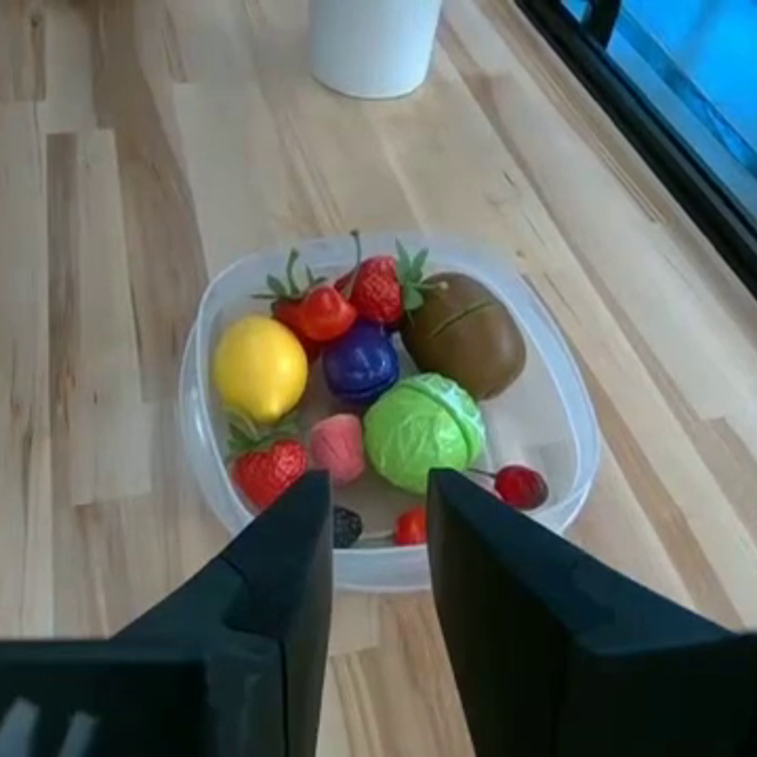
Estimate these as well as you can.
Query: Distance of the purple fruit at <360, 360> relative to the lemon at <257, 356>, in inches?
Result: About 1.9 in.
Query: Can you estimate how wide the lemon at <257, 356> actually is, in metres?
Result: About 0.044 m.
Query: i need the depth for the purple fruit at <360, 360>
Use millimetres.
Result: About 313 mm.
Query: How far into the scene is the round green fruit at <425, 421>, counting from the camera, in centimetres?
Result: About 28.9 cm.
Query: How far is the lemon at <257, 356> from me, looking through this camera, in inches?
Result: About 12.0 in.
